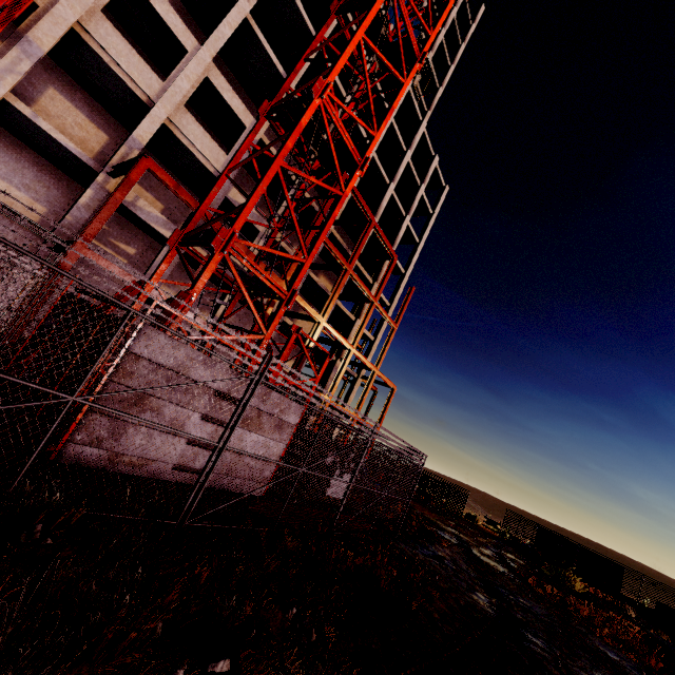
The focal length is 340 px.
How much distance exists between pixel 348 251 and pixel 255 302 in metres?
9.44

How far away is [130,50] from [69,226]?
8118 mm

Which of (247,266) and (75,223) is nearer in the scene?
(247,266)

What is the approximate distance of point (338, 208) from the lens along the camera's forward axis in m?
10.2

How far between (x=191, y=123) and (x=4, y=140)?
7980mm

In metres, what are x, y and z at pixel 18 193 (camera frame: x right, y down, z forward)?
(-14.81, -6.69, 15.67)

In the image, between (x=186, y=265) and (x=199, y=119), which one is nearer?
(x=186, y=265)

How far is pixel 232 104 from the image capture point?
60.2 feet

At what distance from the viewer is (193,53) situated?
54.0ft

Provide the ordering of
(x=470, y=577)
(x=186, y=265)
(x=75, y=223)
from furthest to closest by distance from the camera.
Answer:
(x=75, y=223) → (x=470, y=577) → (x=186, y=265)

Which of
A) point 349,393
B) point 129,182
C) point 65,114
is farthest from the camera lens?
point 349,393

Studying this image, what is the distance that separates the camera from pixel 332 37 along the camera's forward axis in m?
10.6

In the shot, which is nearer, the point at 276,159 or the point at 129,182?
the point at 276,159

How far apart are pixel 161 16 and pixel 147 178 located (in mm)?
7471

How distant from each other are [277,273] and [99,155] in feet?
43.7

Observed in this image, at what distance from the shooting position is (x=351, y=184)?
1045 cm

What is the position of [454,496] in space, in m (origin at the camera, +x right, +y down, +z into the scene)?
(11.79, 16.06, 34.16)

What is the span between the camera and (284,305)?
9312mm

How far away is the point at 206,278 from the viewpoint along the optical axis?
24.6 feet

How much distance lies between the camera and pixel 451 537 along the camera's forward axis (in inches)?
669

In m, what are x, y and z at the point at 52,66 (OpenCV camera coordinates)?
(-13.29, -12.61, 15.73)

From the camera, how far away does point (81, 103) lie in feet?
54.9

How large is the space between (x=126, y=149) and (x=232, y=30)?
887 centimetres
